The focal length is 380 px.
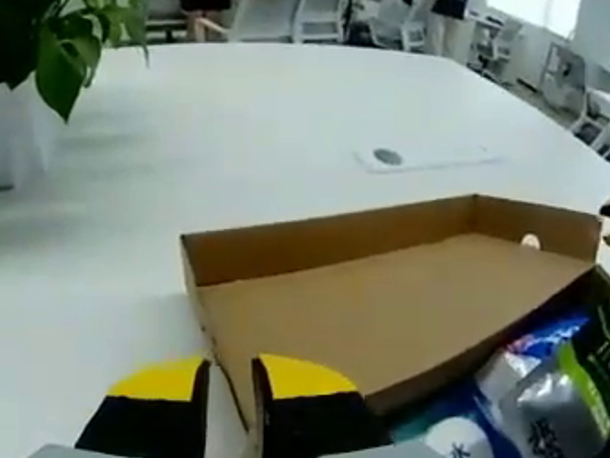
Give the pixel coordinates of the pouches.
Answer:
[567, 419]

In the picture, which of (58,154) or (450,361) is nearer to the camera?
(450,361)

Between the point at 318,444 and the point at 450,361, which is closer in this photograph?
the point at 318,444

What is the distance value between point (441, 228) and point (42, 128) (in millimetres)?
429

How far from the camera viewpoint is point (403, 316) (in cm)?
22.3

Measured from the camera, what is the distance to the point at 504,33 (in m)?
3.704

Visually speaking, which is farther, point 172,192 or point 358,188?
point 358,188

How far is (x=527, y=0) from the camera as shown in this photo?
3.901 metres

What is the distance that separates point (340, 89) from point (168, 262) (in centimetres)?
51.3

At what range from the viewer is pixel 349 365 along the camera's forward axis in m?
0.175

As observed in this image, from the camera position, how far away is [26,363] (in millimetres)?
200

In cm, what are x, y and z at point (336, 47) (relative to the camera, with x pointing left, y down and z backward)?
(-10.1, -48.7, -95.7)

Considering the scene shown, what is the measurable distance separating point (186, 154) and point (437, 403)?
37.2 cm

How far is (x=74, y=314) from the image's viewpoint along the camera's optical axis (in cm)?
24.2

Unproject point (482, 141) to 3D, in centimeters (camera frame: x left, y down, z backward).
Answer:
(-32.0, -14.3, -61.2)

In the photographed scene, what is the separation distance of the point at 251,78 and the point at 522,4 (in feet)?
17.623

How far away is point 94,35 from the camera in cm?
30.0

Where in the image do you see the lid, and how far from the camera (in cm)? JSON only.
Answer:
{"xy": [383, 311], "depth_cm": 23.1}

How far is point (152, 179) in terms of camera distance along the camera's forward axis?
0.384m
